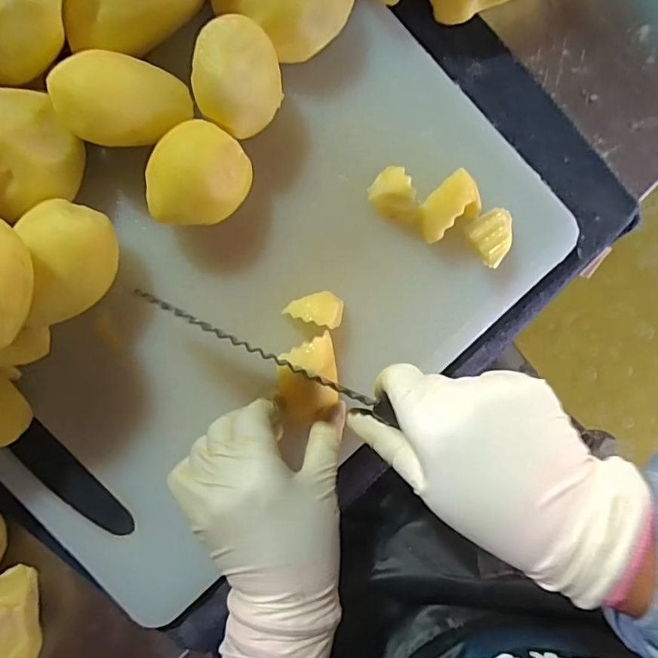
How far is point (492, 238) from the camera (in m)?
0.305
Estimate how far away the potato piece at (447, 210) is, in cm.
30.7
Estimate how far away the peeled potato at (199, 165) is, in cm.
29.2
